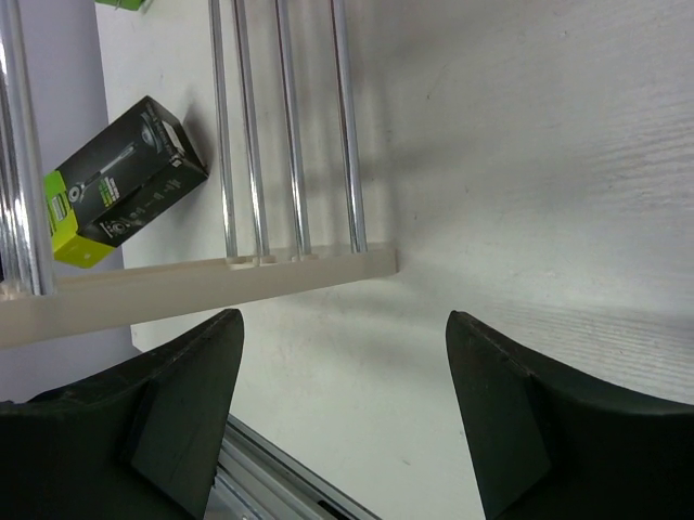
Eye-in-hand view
Suppose the camera sits at the origin with axes x right, y down, z forward. Where, in inches, is the shelf bar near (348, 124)? (0.1, -3.2, 10.1)
